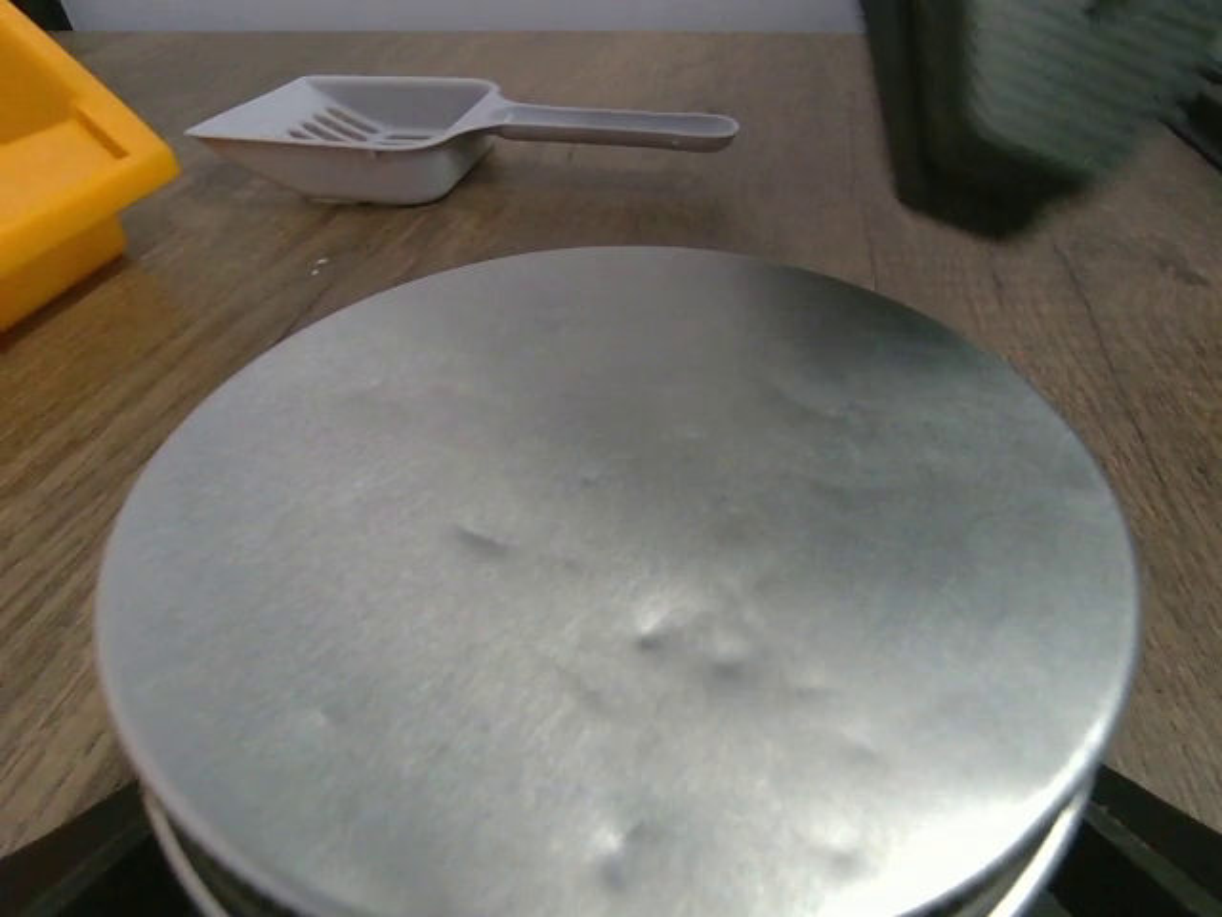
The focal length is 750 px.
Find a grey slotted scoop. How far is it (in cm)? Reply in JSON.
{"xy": [405, 115], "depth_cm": 33.1}
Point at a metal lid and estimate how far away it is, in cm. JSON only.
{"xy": [587, 581], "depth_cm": 5.6}
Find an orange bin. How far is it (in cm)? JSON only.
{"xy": [79, 157], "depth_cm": 21.6}
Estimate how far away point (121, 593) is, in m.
0.056
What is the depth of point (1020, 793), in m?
0.045
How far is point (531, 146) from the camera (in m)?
0.321
